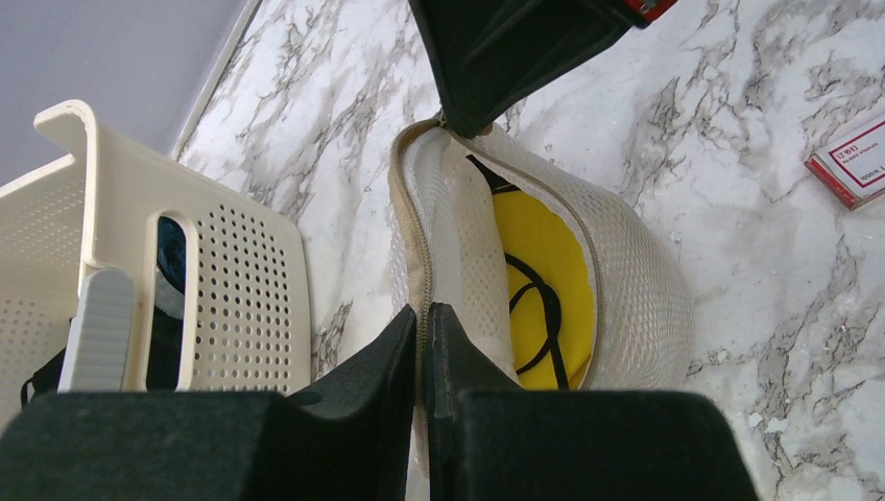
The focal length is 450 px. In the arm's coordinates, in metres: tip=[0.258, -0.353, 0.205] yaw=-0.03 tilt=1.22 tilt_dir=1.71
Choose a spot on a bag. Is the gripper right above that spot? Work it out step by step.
Bag: at (625, 313)
Going straight down, the gripper lands at: (536, 353)
Offset right in the image: about 0.059 m
Offset up in the image: about 0.008 m
Image right, in the arm's axes = (cos(yaw), sin(yaw)) = (cos(-0.03), sin(-0.03)) = (1.000, -0.030)
Image up, in the arm's axes = (-sin(yaw), cos(yaw)) = (0.030, 1.000)
Move = offset right * image right + offset up * image up = 0.059 * (1.000, -0.030) + 0.008 * (0.030, 1.000) = (0.059, 0.006) m
New position = tip + move = (0.258, -0.353) + (0.059, 0.006) = (0.317, -0.347) m
Length of the move = sqrt(0.059^2 + 0.006^2) = 0.059 m
Lined up (within 0.02 m)? 0.059 >= 0.02, so no
